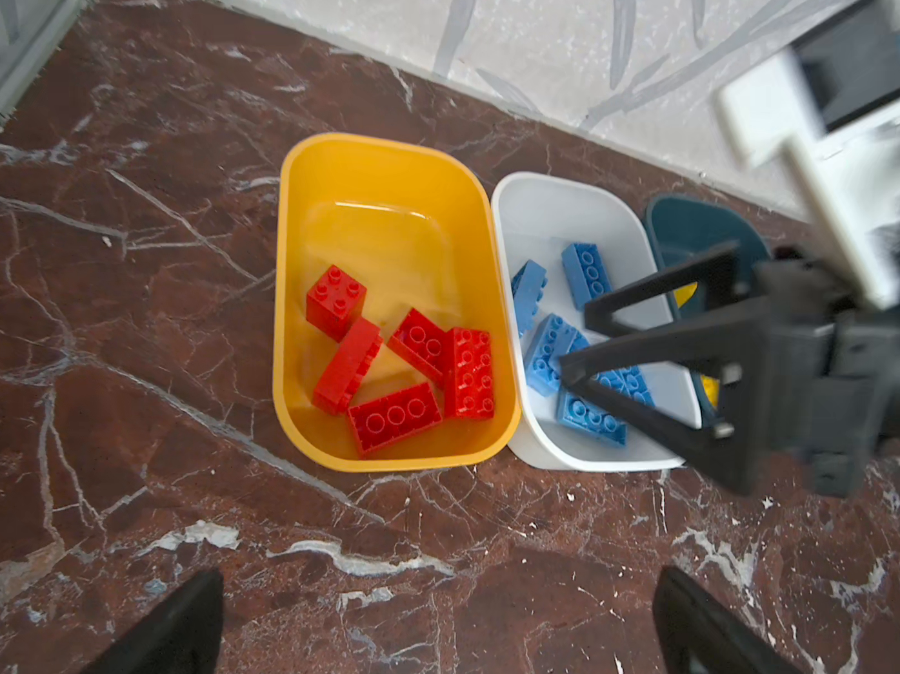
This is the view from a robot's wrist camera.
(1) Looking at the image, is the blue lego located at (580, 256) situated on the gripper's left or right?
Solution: right
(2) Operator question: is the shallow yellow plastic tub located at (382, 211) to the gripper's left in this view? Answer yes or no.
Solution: yes
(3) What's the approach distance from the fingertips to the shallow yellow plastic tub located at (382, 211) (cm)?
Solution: approx. 35.0 cm
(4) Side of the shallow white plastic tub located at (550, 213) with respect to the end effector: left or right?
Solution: right
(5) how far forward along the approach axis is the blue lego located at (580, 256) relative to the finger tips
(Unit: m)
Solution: approx. 0.359 m
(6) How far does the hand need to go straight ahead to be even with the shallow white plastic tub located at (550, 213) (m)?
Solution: approx. 0.373 m
